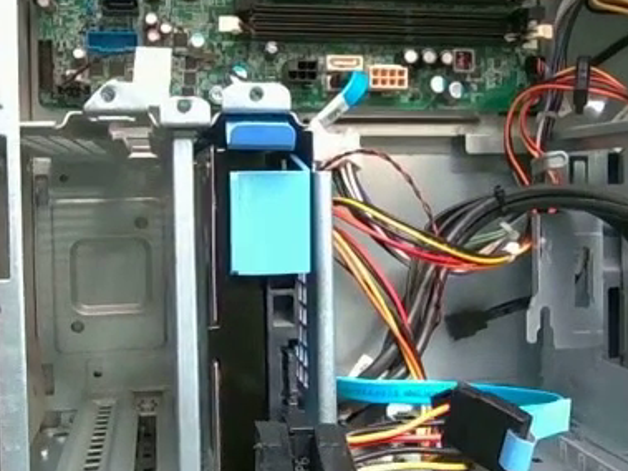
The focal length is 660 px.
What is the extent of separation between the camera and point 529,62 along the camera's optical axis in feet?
1.073

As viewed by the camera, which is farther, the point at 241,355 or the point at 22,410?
the point at 241,355

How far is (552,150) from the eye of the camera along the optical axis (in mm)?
322

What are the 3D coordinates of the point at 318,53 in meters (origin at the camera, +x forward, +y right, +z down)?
(0.304, 0.002, -0.085)

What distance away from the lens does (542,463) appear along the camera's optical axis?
0.278 m

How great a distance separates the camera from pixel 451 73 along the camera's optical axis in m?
0.320

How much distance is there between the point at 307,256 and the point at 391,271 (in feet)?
0.548

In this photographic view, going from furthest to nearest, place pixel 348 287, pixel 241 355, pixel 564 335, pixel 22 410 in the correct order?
pixel 348 287
pixel 564 335
pixel 241 355
pixel 22 410

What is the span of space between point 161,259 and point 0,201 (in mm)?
170

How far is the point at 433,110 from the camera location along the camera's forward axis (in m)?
0.325

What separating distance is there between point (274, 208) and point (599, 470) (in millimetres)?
174

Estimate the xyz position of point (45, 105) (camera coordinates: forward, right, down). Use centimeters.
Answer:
(28.0, -11.9, -5.8)

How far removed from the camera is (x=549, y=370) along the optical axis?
346mm

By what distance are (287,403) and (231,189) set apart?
59 mm

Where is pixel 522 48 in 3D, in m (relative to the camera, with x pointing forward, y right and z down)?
(0.329, 0.104, -0.093)

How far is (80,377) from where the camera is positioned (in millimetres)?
304

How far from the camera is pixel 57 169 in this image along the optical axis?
0.295 meters

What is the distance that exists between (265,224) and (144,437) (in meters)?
0.132

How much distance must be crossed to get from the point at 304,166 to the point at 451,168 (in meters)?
0.184

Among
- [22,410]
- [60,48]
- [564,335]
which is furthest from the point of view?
[564,335]

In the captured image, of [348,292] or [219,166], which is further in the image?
[348,292]

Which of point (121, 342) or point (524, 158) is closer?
point (121, 342)

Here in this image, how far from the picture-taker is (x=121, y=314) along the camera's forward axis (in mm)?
308
